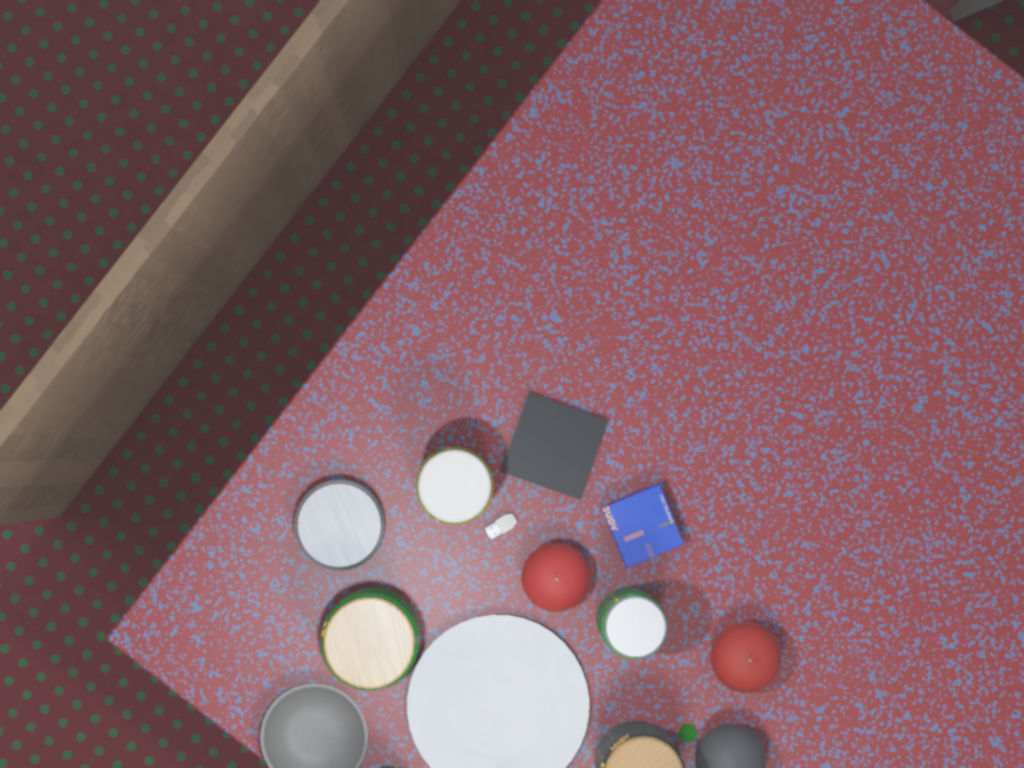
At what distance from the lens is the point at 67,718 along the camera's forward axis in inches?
139.62

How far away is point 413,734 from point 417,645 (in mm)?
132

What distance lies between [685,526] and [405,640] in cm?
31.0

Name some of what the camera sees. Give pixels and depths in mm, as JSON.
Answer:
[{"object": "tile", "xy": [554, 446], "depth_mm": 2814}, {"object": "coin", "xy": [687, 733], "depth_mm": 2816}]

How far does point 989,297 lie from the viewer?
2832 millimetres

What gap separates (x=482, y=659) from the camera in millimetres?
2813

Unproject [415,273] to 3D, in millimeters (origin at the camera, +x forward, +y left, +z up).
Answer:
(2825, 92, 105)

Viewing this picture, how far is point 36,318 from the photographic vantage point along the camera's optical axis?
3557 mm

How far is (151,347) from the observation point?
10.540ft

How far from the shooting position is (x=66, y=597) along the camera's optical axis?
3550mm

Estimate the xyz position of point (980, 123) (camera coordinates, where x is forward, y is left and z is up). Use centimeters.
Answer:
(283.6, -44.6, 24.8)

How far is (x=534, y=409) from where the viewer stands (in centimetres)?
281.5

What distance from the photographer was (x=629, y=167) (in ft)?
9.287

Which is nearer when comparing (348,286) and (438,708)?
(438,708)

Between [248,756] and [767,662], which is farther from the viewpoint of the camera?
[248,756]

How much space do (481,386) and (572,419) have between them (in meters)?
0.092

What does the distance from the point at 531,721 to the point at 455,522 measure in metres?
0.230

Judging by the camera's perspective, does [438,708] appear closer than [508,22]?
Yes
